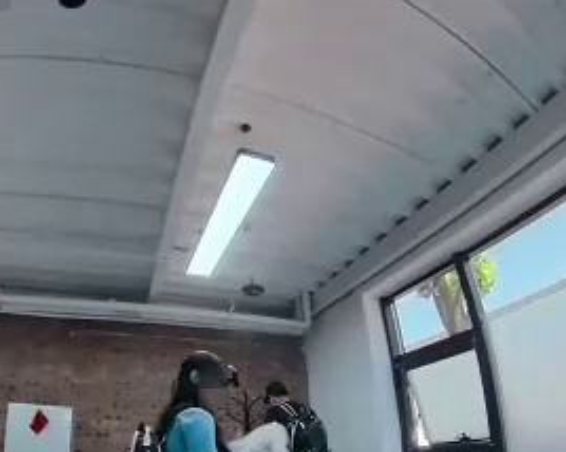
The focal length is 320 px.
Which object lies further away from the lens, the surface at 47,165 or the surface at 125,199?
=> surface at 125,199
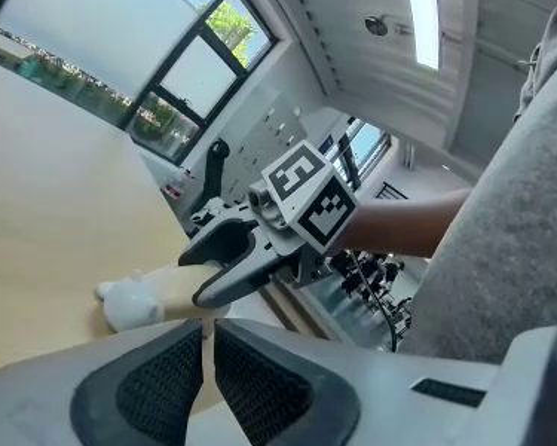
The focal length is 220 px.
Which object lies further away from the lens, the surface at 95,124 or the surface at 336,231?
=> surface at 95,124
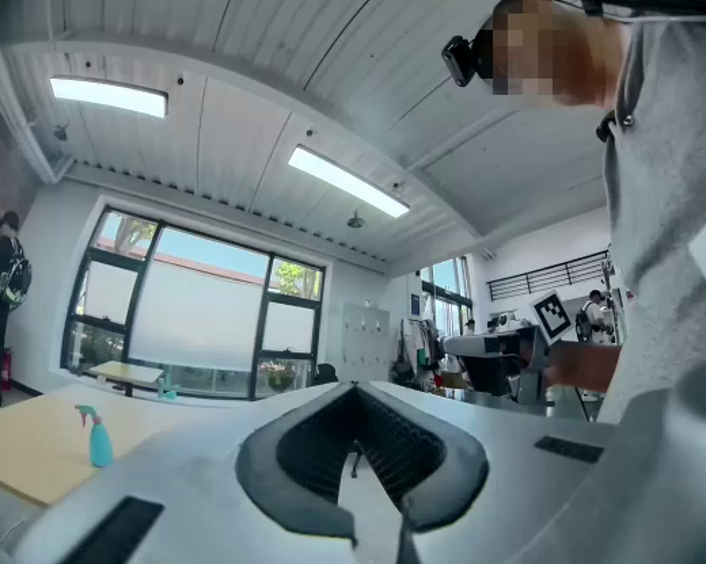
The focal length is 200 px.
Which object lies further away from the lens, the surface at 234,308 or the surface at 204,159?
=> surface at 234,308
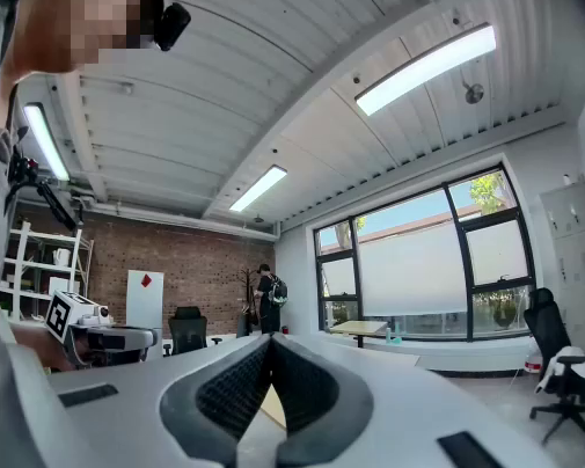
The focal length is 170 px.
Which object lies further away from the lens, the surface at 407,134 or the surface at 118,227?
=> surface at 118,227
